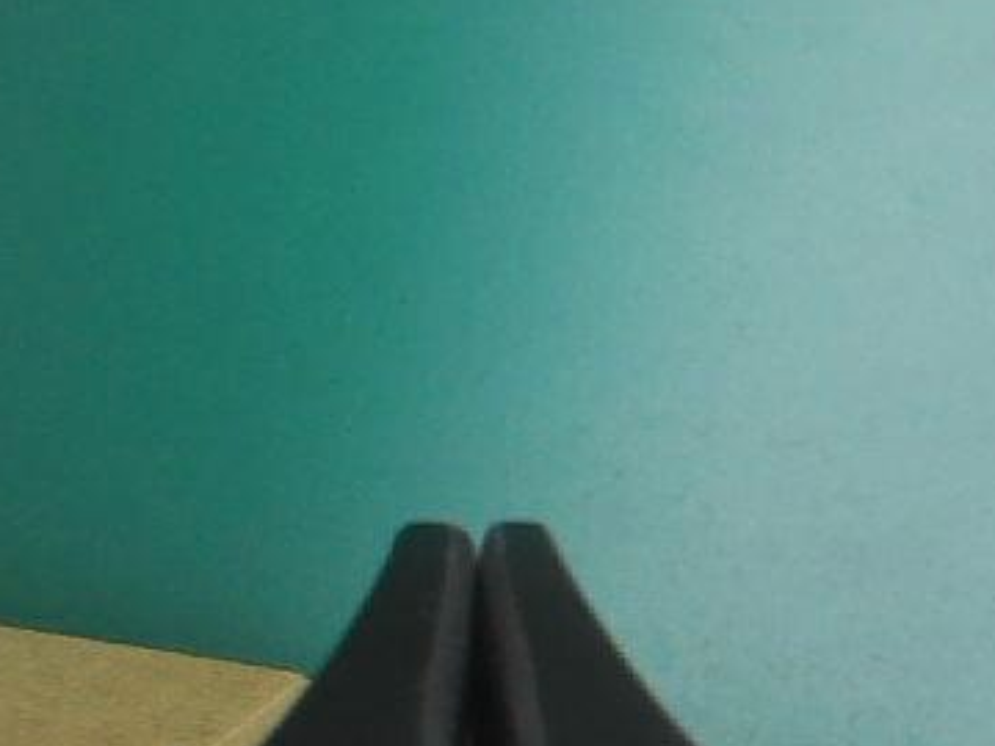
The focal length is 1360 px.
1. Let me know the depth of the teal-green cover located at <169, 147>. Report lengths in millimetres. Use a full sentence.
From the viewpoint of this photo, the teal-green cover located at <169, 147> is 420 mm away.
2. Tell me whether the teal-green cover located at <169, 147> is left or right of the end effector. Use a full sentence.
To line up with the teal-green cover located at <169, 147>, the gripper must shift left.
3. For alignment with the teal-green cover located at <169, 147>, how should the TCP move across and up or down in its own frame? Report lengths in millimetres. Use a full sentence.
Aligning the claw with the teal-green cover located at <169, 147> in the tool frame takes 91 mm to the left and 42 mm down.
